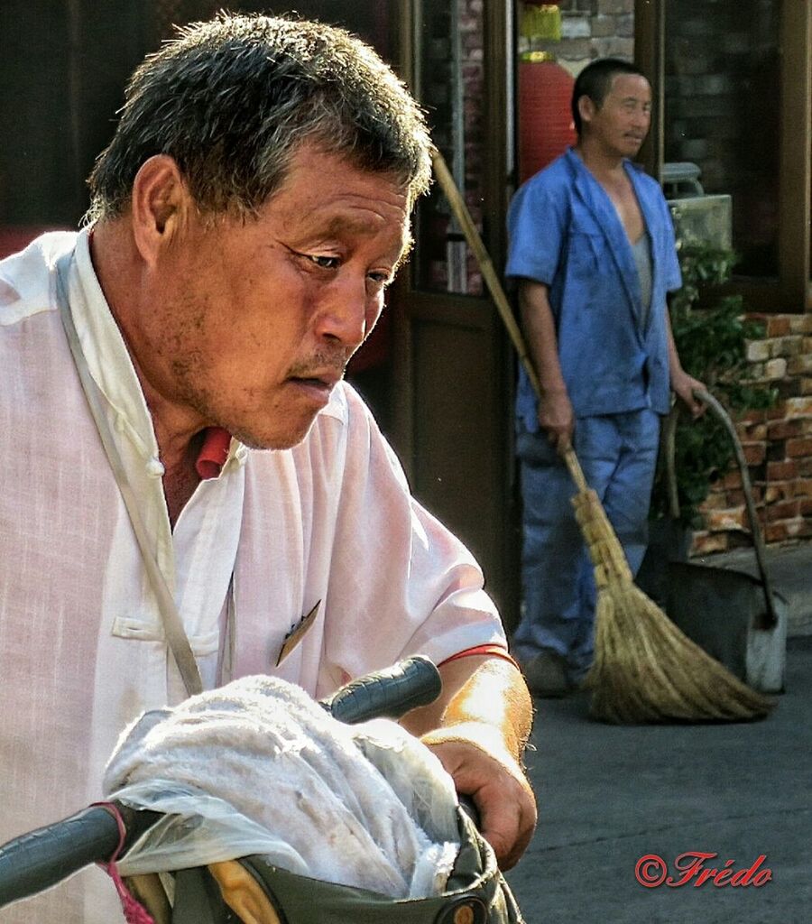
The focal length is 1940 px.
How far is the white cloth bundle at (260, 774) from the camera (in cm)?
130.3
